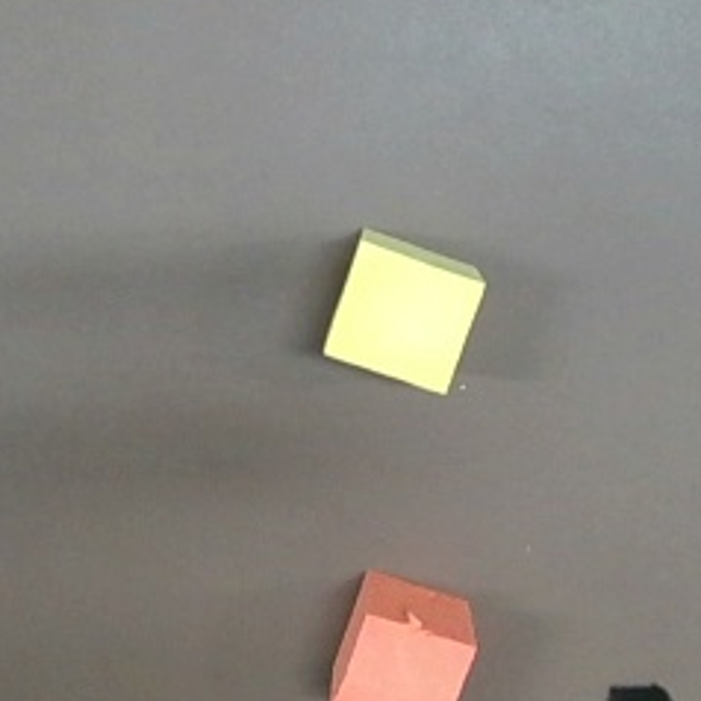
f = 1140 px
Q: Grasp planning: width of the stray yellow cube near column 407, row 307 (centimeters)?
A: 6.0 centimeters
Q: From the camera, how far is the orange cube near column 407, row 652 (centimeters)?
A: 57.2 centimeters
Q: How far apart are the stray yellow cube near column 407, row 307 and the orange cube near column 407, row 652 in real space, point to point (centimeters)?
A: 17.6 centimeters
